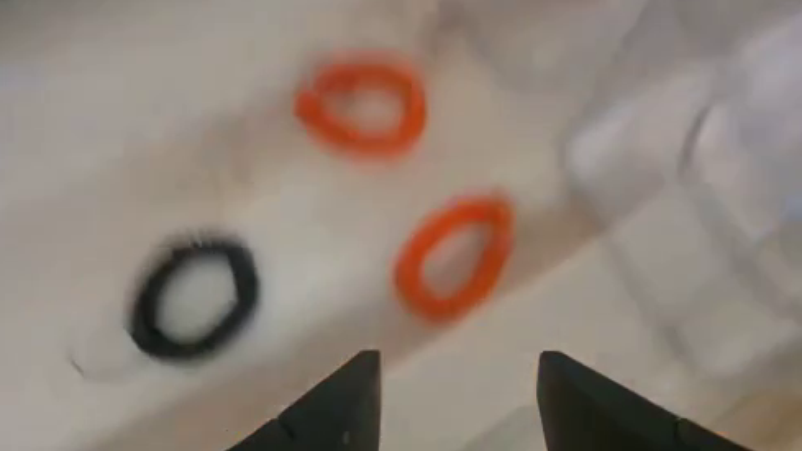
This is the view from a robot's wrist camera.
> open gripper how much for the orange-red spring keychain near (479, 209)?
4.0 cm.
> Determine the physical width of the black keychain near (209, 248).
5.5 cm.
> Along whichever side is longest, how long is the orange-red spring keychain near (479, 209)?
6.4 cm.
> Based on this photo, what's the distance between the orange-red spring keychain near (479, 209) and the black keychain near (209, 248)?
11.3 cm.
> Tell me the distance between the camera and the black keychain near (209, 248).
20.9 cm.
